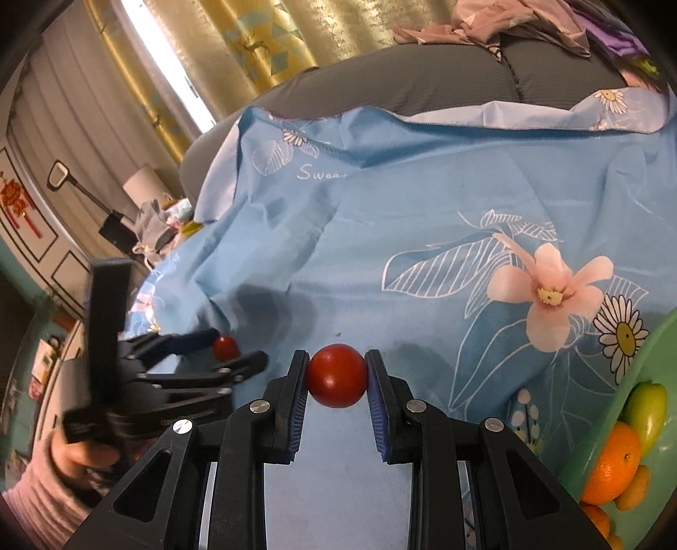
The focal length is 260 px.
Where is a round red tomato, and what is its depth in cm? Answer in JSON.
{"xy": [337, 375], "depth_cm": 10.4}
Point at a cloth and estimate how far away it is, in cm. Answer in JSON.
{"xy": [423, 220], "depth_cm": 24.5}
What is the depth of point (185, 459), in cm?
5.0
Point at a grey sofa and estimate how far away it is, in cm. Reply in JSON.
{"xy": [423, 80], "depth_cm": 30.1}
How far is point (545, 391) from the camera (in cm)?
9.1
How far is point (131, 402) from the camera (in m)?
0.105
